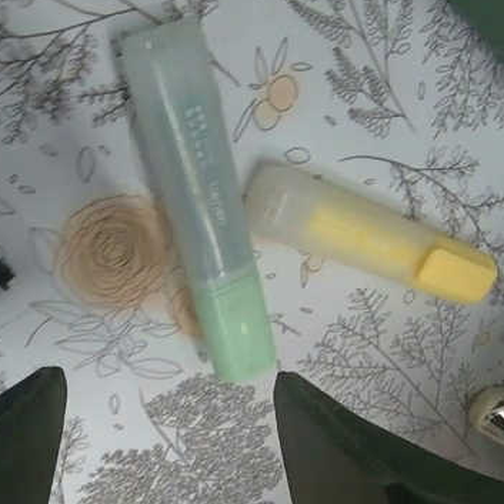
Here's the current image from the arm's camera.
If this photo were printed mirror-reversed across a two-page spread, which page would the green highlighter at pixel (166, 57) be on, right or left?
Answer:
right
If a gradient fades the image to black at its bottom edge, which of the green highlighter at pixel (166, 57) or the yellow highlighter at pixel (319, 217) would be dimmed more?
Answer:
the yellow highlighter
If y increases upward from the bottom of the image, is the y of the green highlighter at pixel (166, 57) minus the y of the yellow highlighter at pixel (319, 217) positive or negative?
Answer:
positive
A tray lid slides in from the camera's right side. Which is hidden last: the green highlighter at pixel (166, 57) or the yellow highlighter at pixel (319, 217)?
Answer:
the green highlighter
